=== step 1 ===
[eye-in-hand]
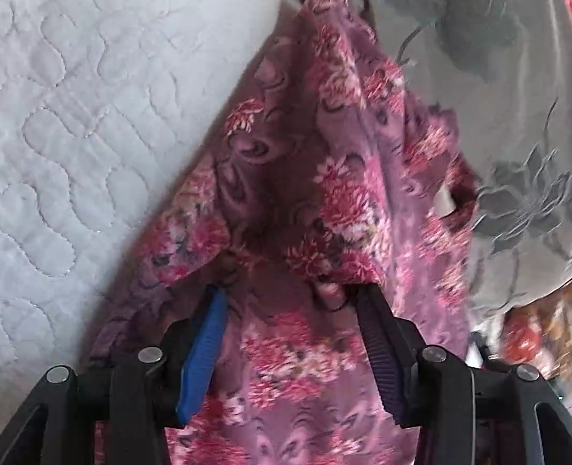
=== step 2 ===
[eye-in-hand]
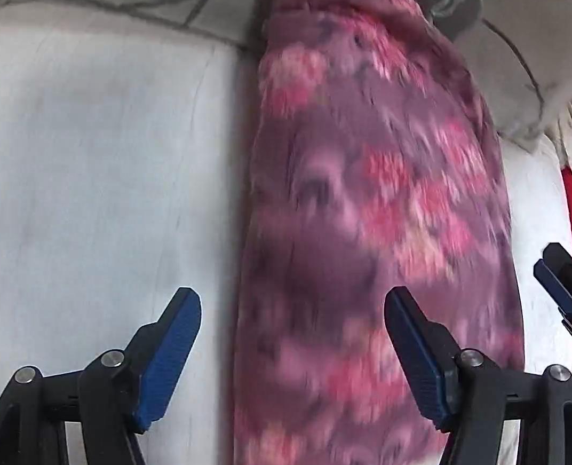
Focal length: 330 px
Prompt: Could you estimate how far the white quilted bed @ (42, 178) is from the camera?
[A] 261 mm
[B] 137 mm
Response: [B]

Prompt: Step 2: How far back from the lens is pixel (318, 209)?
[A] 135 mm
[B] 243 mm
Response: [A]

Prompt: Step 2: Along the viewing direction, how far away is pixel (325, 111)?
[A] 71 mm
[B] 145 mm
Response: [B]

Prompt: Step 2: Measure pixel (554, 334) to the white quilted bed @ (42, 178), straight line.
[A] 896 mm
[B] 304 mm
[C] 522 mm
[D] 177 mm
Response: [C]

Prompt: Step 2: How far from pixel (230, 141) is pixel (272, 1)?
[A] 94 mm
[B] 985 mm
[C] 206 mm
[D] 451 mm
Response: [A]

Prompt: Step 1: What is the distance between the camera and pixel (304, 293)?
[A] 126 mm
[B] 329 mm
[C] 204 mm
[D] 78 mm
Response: [A]

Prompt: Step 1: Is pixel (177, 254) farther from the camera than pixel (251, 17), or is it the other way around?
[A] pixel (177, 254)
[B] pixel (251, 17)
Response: [B]

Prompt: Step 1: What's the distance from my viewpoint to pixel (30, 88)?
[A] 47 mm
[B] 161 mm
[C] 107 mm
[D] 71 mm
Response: [D]

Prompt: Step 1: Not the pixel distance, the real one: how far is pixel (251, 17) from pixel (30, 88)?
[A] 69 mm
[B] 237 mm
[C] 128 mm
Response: [C]

